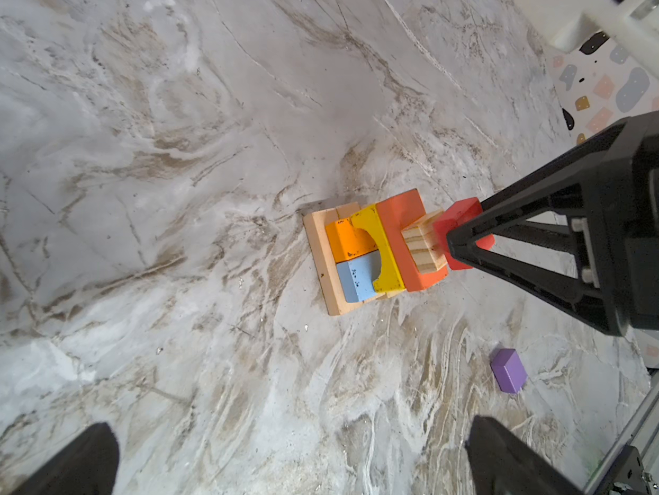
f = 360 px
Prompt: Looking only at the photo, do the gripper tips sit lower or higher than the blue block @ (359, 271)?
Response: Lower.

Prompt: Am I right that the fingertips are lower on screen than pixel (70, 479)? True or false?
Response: False.

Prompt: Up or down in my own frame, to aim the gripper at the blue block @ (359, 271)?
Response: Down.

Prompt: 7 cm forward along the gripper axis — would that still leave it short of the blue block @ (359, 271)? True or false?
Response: True.

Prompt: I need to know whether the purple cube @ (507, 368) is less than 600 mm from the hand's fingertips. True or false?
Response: True.

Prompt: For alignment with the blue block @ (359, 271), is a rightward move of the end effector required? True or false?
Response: True.

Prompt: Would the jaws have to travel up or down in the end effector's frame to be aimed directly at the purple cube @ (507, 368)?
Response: Down.

